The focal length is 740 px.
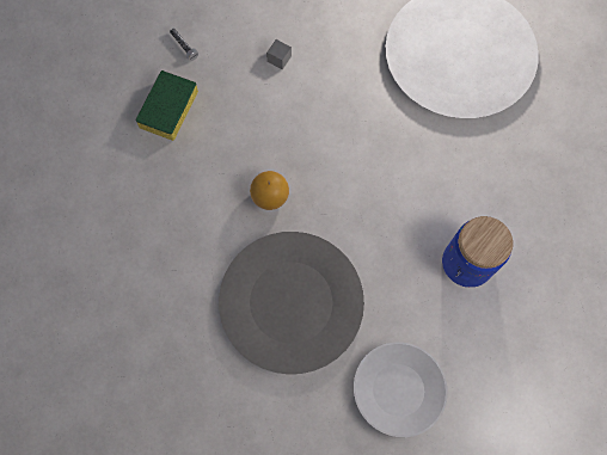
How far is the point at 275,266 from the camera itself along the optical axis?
3.928 feet

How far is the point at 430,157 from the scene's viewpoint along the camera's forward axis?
4.153 feet

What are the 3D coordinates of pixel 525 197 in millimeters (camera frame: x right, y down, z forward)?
(368, -50, 1245)

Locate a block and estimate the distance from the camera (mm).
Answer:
[279, 54], 1287 mm

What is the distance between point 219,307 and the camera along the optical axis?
3.820 ft

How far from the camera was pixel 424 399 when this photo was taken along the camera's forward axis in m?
1.136

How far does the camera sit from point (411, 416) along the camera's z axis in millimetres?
1127

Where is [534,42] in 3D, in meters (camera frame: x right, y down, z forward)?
(0.405, -0.325, 1.311)

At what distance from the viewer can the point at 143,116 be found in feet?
4.089

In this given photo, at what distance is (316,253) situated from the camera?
1.198m

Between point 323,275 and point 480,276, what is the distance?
24.5 cm

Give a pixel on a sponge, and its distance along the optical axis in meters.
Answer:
[167,105], 1.253 meters

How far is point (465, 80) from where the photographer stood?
1308 millimetres

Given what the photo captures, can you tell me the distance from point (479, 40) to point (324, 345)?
61.9 centimetres

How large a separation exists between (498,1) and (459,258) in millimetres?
522

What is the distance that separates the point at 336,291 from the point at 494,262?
0.823ft

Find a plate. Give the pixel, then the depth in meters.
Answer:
(290, 302), 1.179 meters
